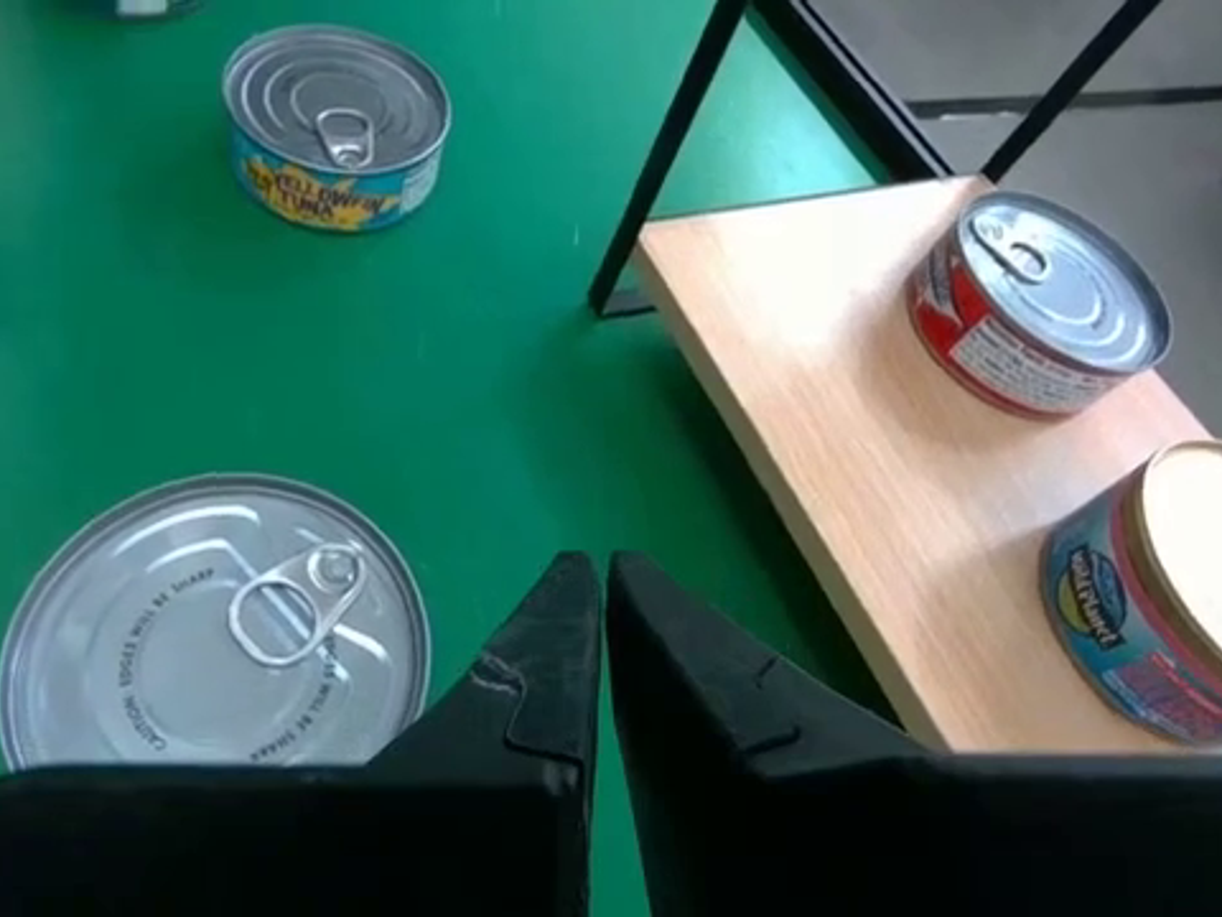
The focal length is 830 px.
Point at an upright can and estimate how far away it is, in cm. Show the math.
Location: (217, 635)
Opposite edges: (10, 622), (425, 618)
Size in pixels = sqrt((425 - 10)**2 + (622 - 618)**2) = 415 px
Physical size ~ 8.5 cm
Depth = focal length * physical size / size in pixels = 830 * 8.5 / 415 = 17.0 cm
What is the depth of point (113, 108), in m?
0.330
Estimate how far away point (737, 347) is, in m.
0.283
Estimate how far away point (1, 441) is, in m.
0.250
